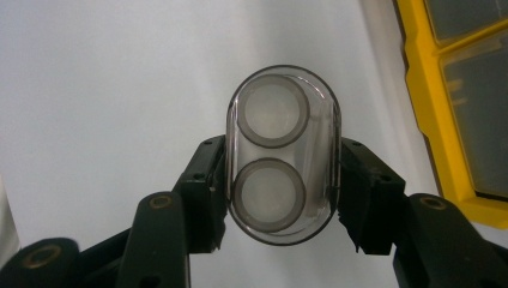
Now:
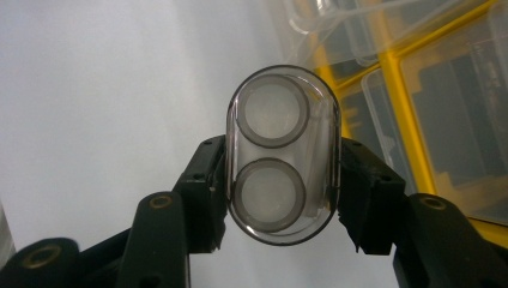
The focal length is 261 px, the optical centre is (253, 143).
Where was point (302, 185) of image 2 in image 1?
moved
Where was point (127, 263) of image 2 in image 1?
on the gripper
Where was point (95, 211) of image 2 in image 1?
[120, 200]
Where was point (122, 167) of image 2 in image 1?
[156, 145]
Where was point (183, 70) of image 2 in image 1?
[237, 23]
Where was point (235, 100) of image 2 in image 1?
on the gripper
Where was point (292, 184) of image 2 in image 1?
moved
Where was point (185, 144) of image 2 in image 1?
hidden
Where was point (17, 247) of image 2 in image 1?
[23, 241]
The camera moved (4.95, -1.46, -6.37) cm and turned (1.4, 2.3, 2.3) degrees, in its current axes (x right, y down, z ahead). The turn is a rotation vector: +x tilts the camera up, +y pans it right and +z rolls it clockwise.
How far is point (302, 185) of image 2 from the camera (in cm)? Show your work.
Match in image 1: it moved, so can't triangulate
Depth by eye ≈ 7.7 cm
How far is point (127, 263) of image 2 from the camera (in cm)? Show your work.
Match in image 1: it moves with the camera, so can't triangulate
Depth by eye ≈ 4.9 cm
